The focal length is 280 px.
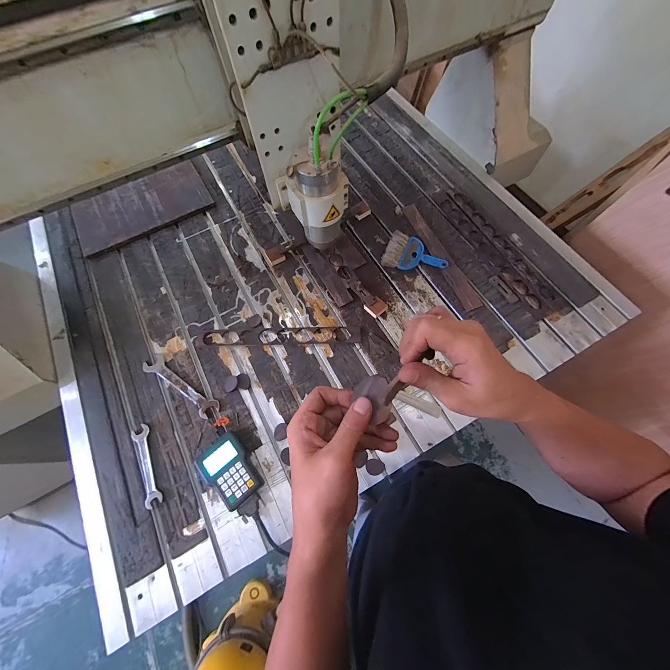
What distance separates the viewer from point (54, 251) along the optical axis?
936 mm

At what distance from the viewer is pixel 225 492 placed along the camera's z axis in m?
0.626

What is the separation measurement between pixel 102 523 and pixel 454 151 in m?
1.560

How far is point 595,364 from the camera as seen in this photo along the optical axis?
1137 millimetres

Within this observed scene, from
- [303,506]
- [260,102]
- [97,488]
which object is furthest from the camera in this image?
[97,488]

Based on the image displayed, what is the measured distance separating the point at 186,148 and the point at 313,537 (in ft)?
2.515

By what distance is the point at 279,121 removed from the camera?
0.569m

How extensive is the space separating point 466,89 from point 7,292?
4.989 ft

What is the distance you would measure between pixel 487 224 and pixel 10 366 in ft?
4.537

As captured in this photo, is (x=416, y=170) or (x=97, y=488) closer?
(x=97, y=488)

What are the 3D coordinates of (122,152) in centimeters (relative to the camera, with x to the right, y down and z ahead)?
(-43.7, -37.4, 58.0)

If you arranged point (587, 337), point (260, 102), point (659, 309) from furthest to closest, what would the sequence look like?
point (659, 309)
point (587, 337)
point (260, 102)

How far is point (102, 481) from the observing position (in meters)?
0.679

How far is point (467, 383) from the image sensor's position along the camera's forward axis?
9.44 inches

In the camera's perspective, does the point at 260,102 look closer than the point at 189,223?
Yes

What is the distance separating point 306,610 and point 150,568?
0.585m

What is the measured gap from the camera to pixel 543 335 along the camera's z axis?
30.70 inches

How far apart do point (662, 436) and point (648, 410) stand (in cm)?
9.5

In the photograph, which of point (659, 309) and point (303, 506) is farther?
point (659, 309)

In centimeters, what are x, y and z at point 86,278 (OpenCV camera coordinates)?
(-78.9, -17.9, 89.4)

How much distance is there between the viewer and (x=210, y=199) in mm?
996

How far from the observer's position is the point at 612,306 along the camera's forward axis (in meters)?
0.800

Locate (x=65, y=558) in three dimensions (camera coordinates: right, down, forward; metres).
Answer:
(-1.203, 0.998, 1.255)
